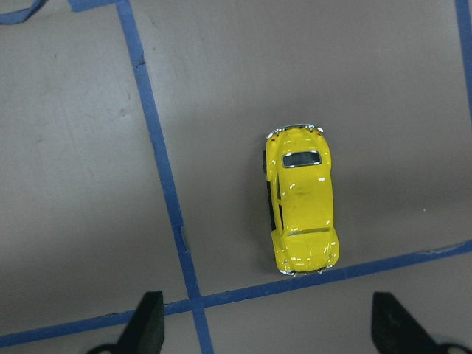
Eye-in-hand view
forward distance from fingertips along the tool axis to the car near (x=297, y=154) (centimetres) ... 8.2
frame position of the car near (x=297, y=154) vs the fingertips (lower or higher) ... higher
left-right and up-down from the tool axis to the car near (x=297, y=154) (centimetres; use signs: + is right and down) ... 2.8, -6.5
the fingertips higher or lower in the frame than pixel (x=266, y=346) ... higher
